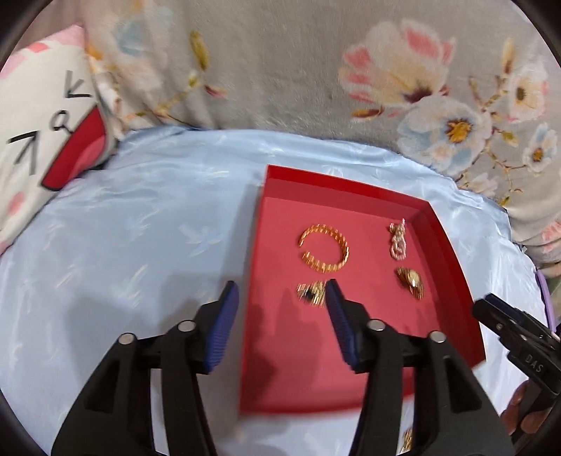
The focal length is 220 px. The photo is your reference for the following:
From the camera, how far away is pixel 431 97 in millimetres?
246

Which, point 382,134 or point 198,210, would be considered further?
point 382,134

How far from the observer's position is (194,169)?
26.4 cm

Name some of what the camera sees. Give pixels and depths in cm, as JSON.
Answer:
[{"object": "tray", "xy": [432, 245], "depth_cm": 24.4}]

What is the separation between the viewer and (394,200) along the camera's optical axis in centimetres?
26.7

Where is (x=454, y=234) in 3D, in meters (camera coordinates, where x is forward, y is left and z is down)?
(0.289, -0.305, 0.012)

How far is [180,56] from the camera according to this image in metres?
0.231

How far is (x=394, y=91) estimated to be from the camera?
0.261 metres

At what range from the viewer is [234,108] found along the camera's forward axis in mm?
320

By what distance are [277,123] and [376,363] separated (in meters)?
0.372

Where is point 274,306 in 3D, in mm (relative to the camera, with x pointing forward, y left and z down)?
(182, 6, 70)

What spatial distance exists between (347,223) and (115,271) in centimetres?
27.5

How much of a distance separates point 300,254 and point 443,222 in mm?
271

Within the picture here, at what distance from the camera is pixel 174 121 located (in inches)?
13.24

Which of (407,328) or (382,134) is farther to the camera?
(382,134)

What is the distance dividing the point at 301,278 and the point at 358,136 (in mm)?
289

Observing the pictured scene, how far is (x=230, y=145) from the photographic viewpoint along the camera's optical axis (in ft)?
1.032
